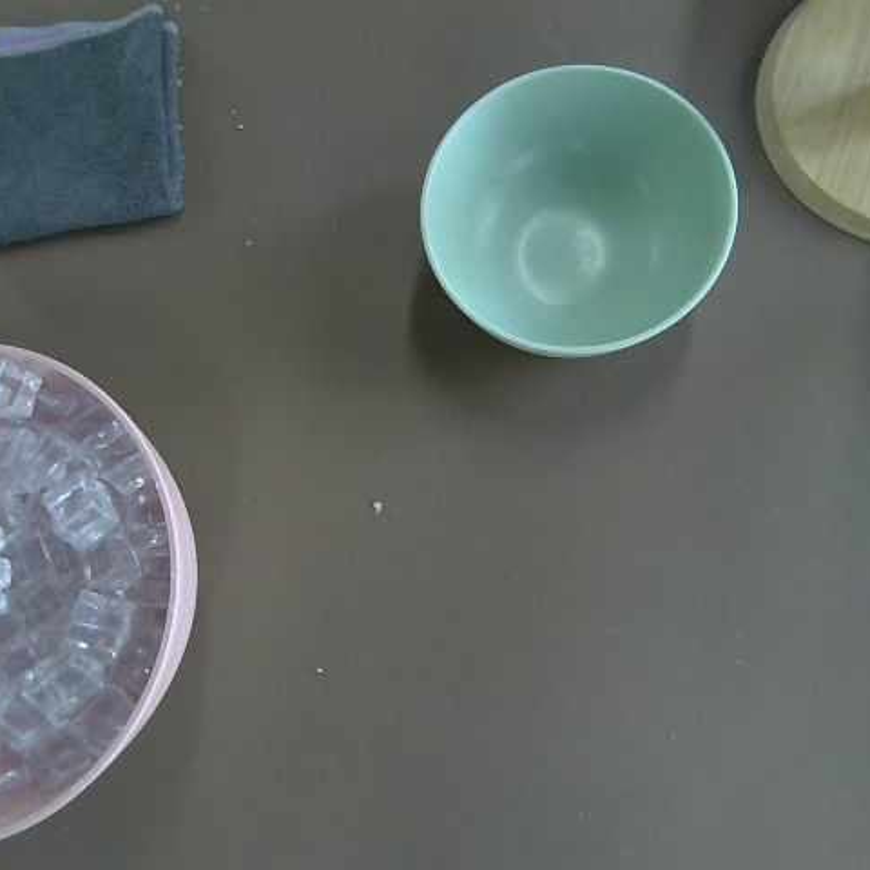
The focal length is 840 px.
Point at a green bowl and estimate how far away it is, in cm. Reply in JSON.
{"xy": [579, 200], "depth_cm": 40.7}
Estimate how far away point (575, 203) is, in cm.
40.7
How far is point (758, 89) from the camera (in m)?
0.41
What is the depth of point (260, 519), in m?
0.42
